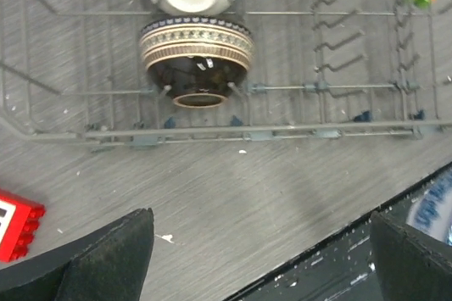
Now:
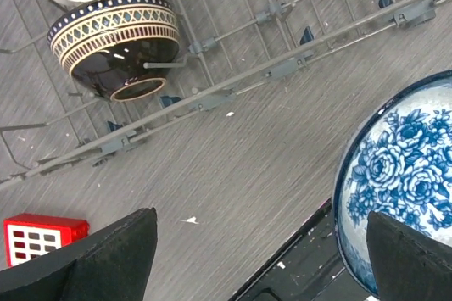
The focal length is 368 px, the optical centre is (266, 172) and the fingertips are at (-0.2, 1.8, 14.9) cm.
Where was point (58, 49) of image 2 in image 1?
[154, 40]
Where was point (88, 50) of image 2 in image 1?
[182, 52]
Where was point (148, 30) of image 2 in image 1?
[238, 57]
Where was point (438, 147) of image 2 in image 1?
out of view
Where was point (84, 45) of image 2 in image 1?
[181, 46]
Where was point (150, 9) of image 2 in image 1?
[246, 41]
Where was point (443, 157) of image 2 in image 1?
out of view
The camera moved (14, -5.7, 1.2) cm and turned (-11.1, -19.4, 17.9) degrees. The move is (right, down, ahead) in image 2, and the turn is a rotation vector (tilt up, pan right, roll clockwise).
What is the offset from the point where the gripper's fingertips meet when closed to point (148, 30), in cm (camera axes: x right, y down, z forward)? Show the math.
Same point in image 1: (238, 57)
Lens distortion: small
With the camera's turn undone = (238, 57) rotated by (11.1, 19.4, -17.9) degrees = (316, -34)
Shift in x = 316 - 148 = 168 px
Pixels from centre = 316 - 266 = 50 px
Depth = (focal length * move right - pixels from centre * move ahead) / shift = (368 * 14 - 50 * 1.2) / 168 = (5152 - 60) / 168 = 5092 / 168 = 30.3 cm
Right of the camera = (x - centre x) * depth / focal length = (148 - 266) * 30.3 / 368 = -9.7 cm
Down from the camera = (y - centre y) * depth / focal length = (30 - 172) * 30.3 / 368 = -11.7 cm
From the fingertips = (right, down, depth) - fingertips = (-9.7, -11.7, 30.3) - (-0.2, 1.8, 14.9) = (-9.5, -13.5, 15.4) cm
Between the fingers? no
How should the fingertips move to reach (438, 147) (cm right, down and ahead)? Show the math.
Same point in image 1: out of view, so can't triangulate
Depth by eye ≈ 20.2 cm
Right of the camera = (x - centre x) * depth / focal length = (438 - 266) * 20.2 / 368 = 9.4 cm
Down from the camera = (y - centre y) * depth / focal length = (147 - 172) * 20.2 / 368 = -1.4 cm
From the fingertips = (right, down, depth) - fingertips = (9.4, -1.4, 20.2) - (-0.2, 1.8, 14.9) = (9.6, -3.2, 5.3) cm
Between the fingers? no
